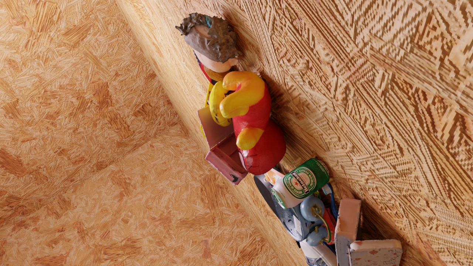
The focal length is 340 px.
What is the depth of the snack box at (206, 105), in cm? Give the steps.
Edges: (211, 81), (203, 136)
True size: about 15.7 cm
Apparent size = sqrt((211 - 203)^2 + (136 - 81)^2) = 56 px
Depth = focal length * true size / apparent size = 340 * 15.7 / 56 = 95.3 cm
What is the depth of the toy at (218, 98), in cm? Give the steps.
Edges: (218, 81), (222, 126)
True size: about 9.2 cm
Apparent size = sqrt((222 - 218)^2 + (126 - 81)^2) = 45 px
Depth = focal length * true size / apparent size = 340 * 9.2 / 45 = 69.5 cm
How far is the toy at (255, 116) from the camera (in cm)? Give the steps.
Edges: (232, 71), (265, 173)
True size: about 20.5 cm
Apparent size = sqrt((265 - 232)^2 + (173 - 71)^2) = 107 px
Depth = focal length * true size / apparent size = 340 * 20.5 / 107 = 65.1 cm
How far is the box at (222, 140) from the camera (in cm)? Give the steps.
Edges: (207, 105), (233, 184)
True size: about 19.1 cm
Apparent size = sqrt((233 - 207)^2 + (184 - 105)^2) = 83 px
Depth = focal length * true size / apparent size = 340 * 19.1 / 83 = 78.2 cm
